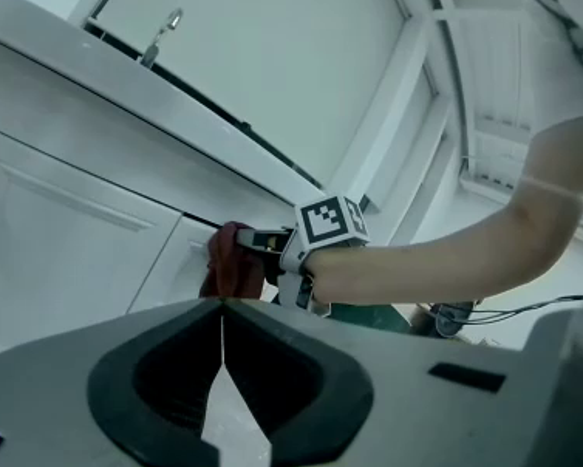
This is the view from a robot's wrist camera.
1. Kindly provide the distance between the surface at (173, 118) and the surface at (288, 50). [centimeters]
Somewhere around 105.0 centimeters.
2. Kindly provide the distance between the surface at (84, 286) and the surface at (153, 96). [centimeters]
Somewhere around 30.4 centimeters.
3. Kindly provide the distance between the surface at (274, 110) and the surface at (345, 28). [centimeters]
Somewhere around 72.9 centimeters.
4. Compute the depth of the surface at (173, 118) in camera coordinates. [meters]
Close to 0.214 meters.
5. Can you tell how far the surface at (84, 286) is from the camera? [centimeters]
About 26.7 centimeters.
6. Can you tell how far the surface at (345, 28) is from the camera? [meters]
Approximately 1.100 meters.
